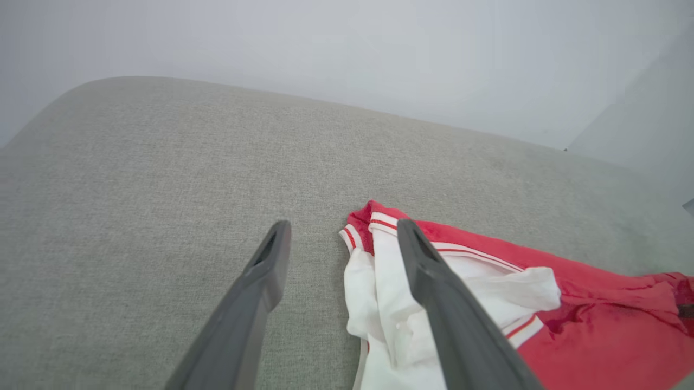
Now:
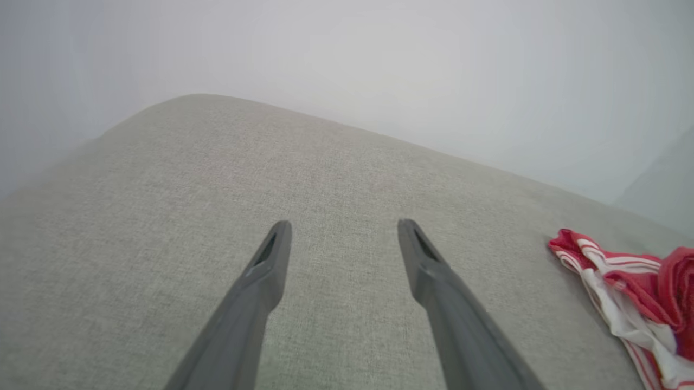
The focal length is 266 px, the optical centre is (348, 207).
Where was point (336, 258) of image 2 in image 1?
[287, 300]
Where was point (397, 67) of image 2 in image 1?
[343, 15]
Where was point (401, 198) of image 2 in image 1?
[357, 200]
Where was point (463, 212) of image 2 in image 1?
[424, 204]
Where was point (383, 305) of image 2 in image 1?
[343, 346]
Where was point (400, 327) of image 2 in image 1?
[363, 368]
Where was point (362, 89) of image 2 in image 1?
[306, 45]
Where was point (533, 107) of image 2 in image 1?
[496, 52]
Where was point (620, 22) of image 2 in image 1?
out of view
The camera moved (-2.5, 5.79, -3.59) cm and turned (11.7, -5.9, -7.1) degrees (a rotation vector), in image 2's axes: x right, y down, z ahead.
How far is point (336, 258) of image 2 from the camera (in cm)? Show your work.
Match in image 1: (287, 300)
Lens distortion: small
Corrected for the turn = (287, 300) rotated by (-11.7, 5.9, 7.1) degrees = (296, 356)
Parallax in y = 356 - 258 = 98 px
Pixels from centre = 356 - 207 = 149 px
Depth = (focal length * move down - pixels from centre * move ahead) / parallax = (266 * 5.79 - 149 * (-3.59)) / 98 = (1540.14 - (-534.91)) / 98 = 2075.05 / 98 = 21.2 cm
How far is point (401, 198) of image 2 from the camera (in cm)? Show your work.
Match in image 1: (357, 200)
Lens distortion: small
Corrected for the turn = (357, 200) rotated by (-11.7, 5.9, 7.1) degrees = (382, 258)
Parallax in y = 258 - 198 = 60 px
Pixels from centre = 258 - 207 = 51 px
Depth = (focal length * move down - pixels from centre * move ahead) / parallax = (266 * 5.79 - 51 * (-3.59)) / 60 = (1540.14 - (-183.09)) / 60 = 1723.23 / 60 = 28.7 cm
